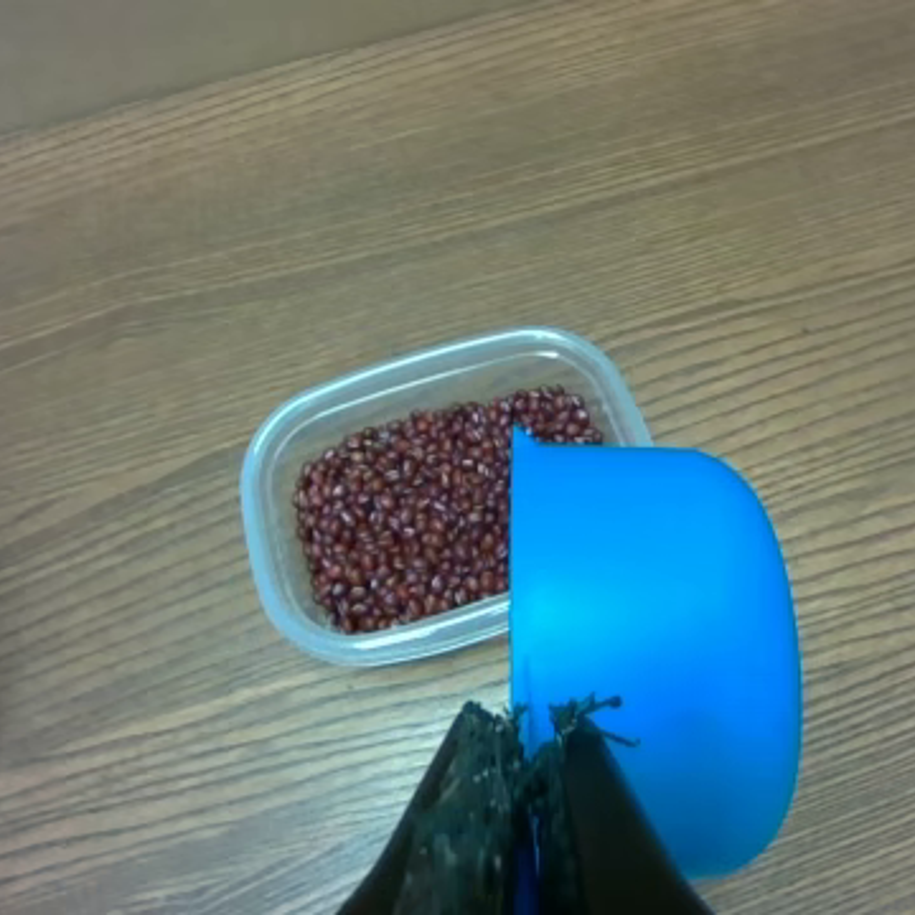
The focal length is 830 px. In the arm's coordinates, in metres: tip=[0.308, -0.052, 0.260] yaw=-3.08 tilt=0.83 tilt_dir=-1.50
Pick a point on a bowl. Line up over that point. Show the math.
Bowl: pixel (529, 357)
Where the gripper would land: (556, 791)
Offset right in the picture: about -0.012 m
Offset up in the picture: about 0.170 m
Picture right, in the arm's axes = (cos(yaw), sin(yaw)) = (cos(-3.08), sin(-3.08)) = (-0.998, -0.062)
Picture up, in the arm's axes = (-sin(yaw), cos(yaw)) = (0.062, -0.998)
Move = offset right * picture right + offset up * picture up = -0.012 * (-0.998, -0.062) + 0.170 * (0.062, -0.998) = (0.023, -0.169) m
Target = tip + move = (0.308, -0.052) + (0.023, -0.169) = (0.331, -0.221) m
Distance to move = sqrt(0.023^2 + (-0.169)^2) = 0.171 m
Lined up to begin with (within 0.02 m)? 0.171 >= 0.02, so no
